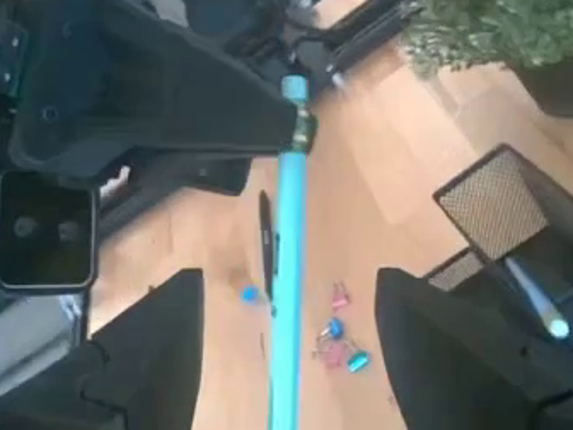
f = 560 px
Would turning the camera right reduce the error in centring the black organizer at (541, 261)? yes
Panning which way, right or left, would carry the black organizer at (541, 261) out of view before it ever reaches the centre? left
